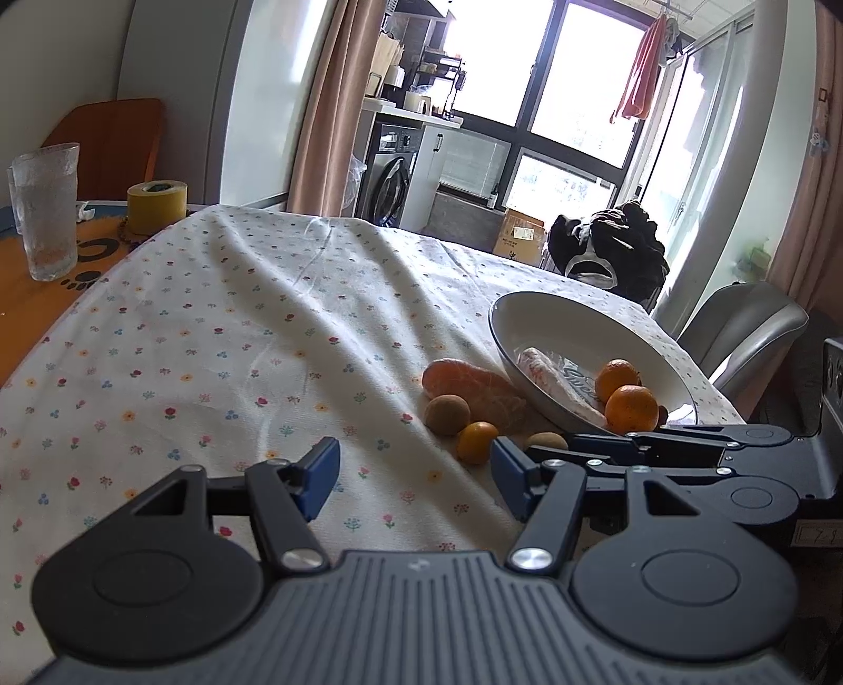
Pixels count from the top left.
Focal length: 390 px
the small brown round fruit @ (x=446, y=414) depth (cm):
23.2
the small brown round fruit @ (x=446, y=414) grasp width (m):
0.029
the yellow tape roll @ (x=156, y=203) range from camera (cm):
35.5
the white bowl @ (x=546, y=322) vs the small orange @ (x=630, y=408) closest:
small orange
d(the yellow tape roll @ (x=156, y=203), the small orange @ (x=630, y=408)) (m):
0.513
